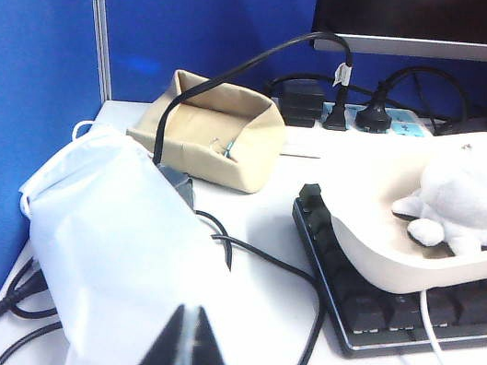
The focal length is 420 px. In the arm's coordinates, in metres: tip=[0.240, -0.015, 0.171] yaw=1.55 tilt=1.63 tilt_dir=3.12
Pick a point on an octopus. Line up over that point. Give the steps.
Octopus: pixel (471, 197)
Spot straight below the gripper: below the image
Offset right in the image ~ 0.162 m
Offset up in the image ~ 0.156 m
Image right, in the arm's axes = (cos(yaw), sin(yaw)) = (cos(1.55), sin(1.55)) = (0.021, 1.000)
Image up, in the arm's axes = (-sin(yaw), cos(yaw)) = (-1.000, 0.021)
Move = offset right * image right + offset up * image up = 0.162 * (0.021, 1.000) + 0.156 * (-1.000, 0.021) = (-0.153, 0.165) m
Target = tip + move = (0.240, -0.015) + (-0.153, 0.165) = (0.087, 0.150) m
Length of the move = sqrt((-0.153)**2 + 0.165**2) = 0.225 m
Lined up to begin with (within 0.02 m)? 0.225 >= 0.02, so no
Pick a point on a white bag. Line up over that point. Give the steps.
White bag: pixel (114, 245)
Spot straight below the gripper: below the image
Offset right in the image ~ -0.058 m
Offset up in the image ~ 0.131 m
Image right, in the arm's axes = (cos(yaw), sin(yaw)) = (cos(1.55), sin(1.55)) = (0.021, 1.000)
Image up, in the arm's axes = (-sin(yaw), cos(yaw)) = (-1.000, 0.021)
Move = offset right * image right + offset up * image up = -0.058 * (0.021, 1.000) + 0.131 * (-1.000, 0.021) = (-0.132, -0.055) m
Target = tip + move = (0.240, -0.015) + (-0.132, -0.055) = (0.108, -0.070) m
Length of the move = sqrt((-0.132)**2 + (-0.055)**2) = 0.143 m
Lined up to begin with (within 0.02 m)? 0.143 >= 0.02, so no
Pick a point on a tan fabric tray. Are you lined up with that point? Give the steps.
Tan fabric tray: pixel (215, 139)
Spot straight below the gripper: below the image
Offset right in the image ~ -0.004 m
Offset up in the image ~ 0.310 m
Image right, in the arm's axes = (cos(yaw), sin(yaw)) = (cos(1.55), sin(1.55)) = (0.021, 1.000)
Image up, in the arm's axes = (-sin(yaw), cos(yaw)) = (-1.000, 0.021)
Move = offset right * image right + offset up * image up = -0.004 * (0.021, 1.000) + 0.310 * (-1.000, 0.021) = (-0.310, 0.003) m
Target = tip + move = (0.240, -0.015) + (-0.310, 0.003) = (-0.070, -0.012) m
Length of the move = sqrt((-0.310)**2 + 0.003**2) = 0.310 m
Lined up (within 0.02 m)? 0.310 >= 0.02, so no
